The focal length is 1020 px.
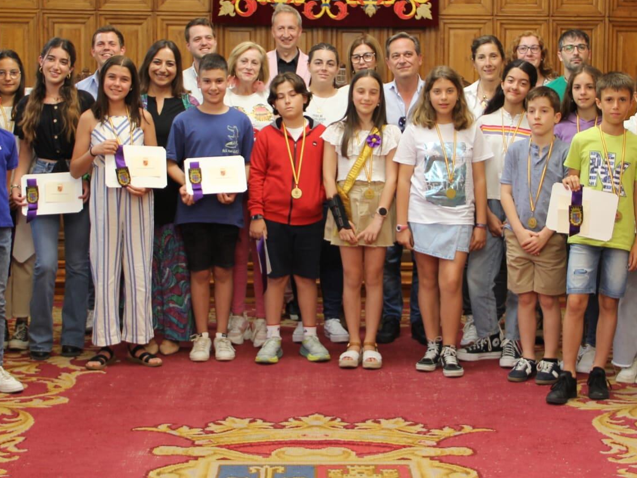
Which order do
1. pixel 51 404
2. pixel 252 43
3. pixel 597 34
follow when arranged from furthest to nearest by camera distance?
pixel 597 34, pixel 252 43, pixel 51 404

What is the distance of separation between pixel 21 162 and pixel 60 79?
43 cm

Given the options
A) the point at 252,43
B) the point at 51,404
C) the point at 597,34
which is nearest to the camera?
the point at 51,404

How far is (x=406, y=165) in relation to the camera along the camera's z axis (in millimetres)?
4593

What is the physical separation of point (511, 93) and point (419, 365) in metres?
1.31

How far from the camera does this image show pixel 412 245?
4630mm

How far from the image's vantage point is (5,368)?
4720 mm

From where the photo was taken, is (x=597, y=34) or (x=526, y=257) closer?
(x=526, y=257)

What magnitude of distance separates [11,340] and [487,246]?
2.37m

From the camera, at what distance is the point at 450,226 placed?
453cm

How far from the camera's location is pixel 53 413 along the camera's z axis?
4.05 meters

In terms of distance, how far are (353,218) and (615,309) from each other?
123 centimetres

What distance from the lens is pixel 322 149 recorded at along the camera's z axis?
4790mm

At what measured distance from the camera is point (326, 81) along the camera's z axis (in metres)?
5.30

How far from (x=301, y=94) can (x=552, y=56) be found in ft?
13.1

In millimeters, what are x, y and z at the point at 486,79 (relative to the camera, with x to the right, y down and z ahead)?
(836, -795, 5049)

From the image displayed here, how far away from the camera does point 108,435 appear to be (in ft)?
12.4

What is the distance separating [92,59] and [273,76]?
285cm

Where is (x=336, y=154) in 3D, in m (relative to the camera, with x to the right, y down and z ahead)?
(0.08, -0.39, 4.74)

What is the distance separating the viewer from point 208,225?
15.8ft

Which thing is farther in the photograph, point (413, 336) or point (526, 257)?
point (413, 336)

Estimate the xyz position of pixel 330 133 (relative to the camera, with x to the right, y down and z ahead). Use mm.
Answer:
(58, -488, 4741)

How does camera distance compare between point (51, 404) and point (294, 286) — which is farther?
point (294, 286)
